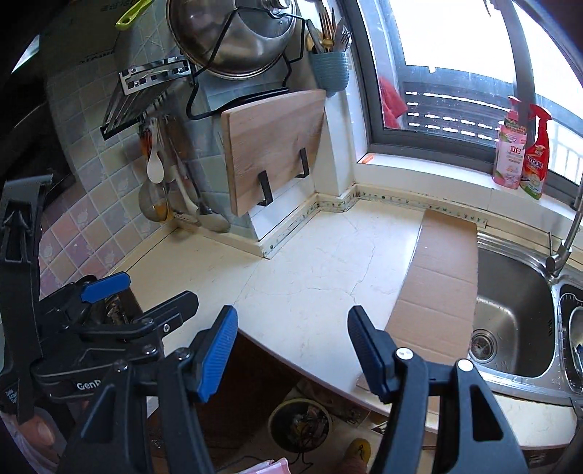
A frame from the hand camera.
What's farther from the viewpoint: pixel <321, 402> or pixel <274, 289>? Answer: I'd go with pixel <321, 402>.
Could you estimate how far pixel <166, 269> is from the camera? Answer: Maybe 62.5 cm.
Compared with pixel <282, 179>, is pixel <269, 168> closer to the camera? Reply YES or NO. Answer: YES
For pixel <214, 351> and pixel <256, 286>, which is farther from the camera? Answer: Pixel <256, 286> is further away.
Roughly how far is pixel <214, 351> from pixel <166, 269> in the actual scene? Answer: Approximately 65.3 cm.
